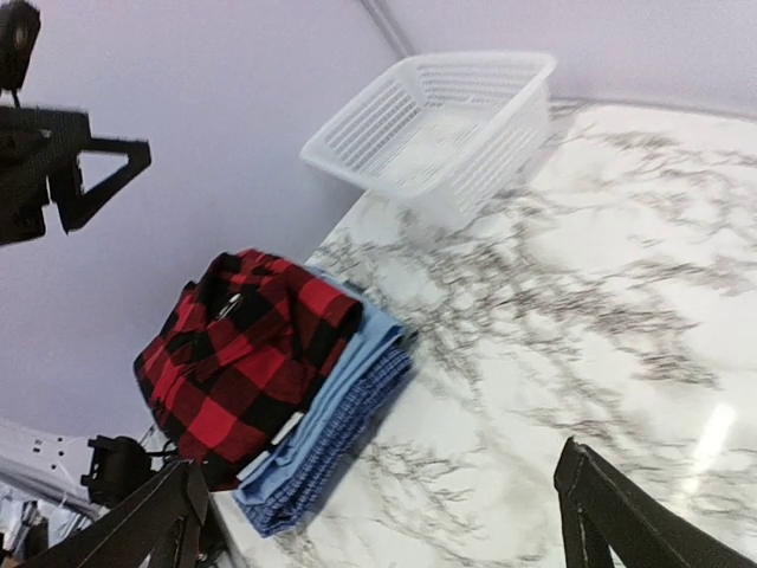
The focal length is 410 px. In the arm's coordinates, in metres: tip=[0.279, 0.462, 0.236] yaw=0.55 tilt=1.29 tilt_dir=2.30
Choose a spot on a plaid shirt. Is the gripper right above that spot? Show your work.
Plaid shirt: pixel (248, 346)
Where the gripper would land: (543, 543)
Gap right in the picture ≈ -0.200 m
Gap up in the picture ≈ 0.186 m
Picture right, in the arm's axes = (cos(yaw), sin(yaw)) = (cos(0.55), sin(0.55)) = (0.853, 0.523)
Picture up, in the arm's axes = (-sin(yaw), cos(yaw)) = (-0.523, 0.853)
Move = gap right × picture right + gap up × picture up = -0.200 × (0.853, 0.523) + 0.186 × (-0.523, 0.853) = (-0.268, 0.054) m
Target = tip + move = (0.279, 0.462) + (-0.268, 0.054) = (0.011, 0.516) m
Length of the move = √((-0.268)² + 0.054²) = 0.273 m
Lined up (within 0.02 m)? 0.273 ≥ 0.02, so no
